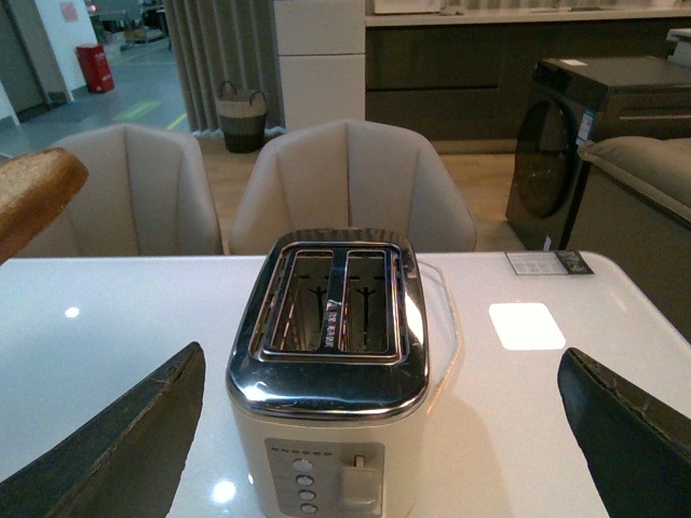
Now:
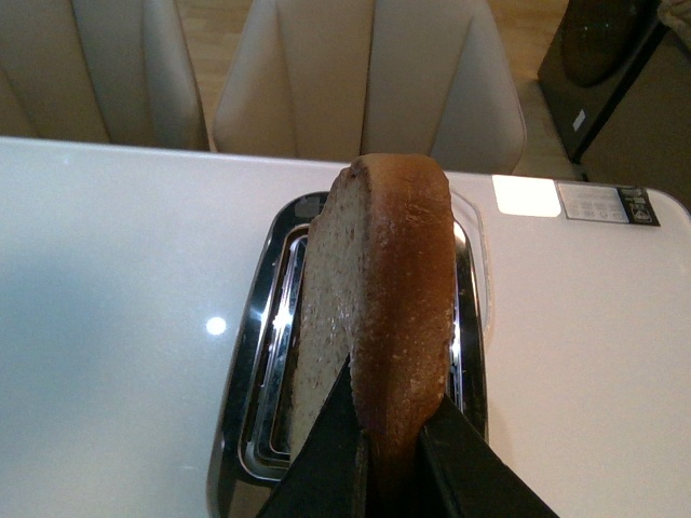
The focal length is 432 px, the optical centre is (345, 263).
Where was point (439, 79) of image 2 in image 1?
[402, 195]
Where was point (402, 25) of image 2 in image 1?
[368, 161]
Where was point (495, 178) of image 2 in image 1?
[457, 254]
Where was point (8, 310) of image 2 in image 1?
[60, 368]
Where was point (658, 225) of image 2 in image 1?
[592, 273]
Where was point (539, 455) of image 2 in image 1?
[515, 441]
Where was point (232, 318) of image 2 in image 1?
hidden
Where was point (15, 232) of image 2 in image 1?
[70, 317]
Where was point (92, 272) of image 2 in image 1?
[129, 338]
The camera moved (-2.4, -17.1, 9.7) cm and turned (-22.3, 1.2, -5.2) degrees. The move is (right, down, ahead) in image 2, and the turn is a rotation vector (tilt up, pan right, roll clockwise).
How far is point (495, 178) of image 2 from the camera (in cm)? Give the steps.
In image 1: (457, 254)
Lens distortion: small
Without the rotation = (457, 254) rotated by (22.3, -1.2, 5.2) degrees = (465, 87)
Parallax in y = 87 - 178 = -91 px
Pixels from centre = 87 - 263 = -176 px
Depth = (focal length × move down - pixels from centre × move ahead) / parallax = (432 × (-17.1) - (-176) × 9.7) / (-91) = (-7387.2 - (-1707.2)) / (-91) = -5680 / (-91) = 62.4 cm
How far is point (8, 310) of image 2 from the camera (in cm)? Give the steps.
In image 1: (60, 368)
Lens distortion: small
Without the rotation = (60, 368) rotated by (22.3, -1.2, 5.2) degrees = (48, 171)
Parallax in y = 171 - 310 = -139 px
Pixels from centre = 171 - 263 = -92 px
Depth = (focal length × move down - pixels from centre × move ahead) / parallax = (432 × (-17.1) - (-92) × 9.7) / (-139) = (-7387.2 - (-892.4)) / (-139) = -6494.8 / (-139) = 46.7 cm
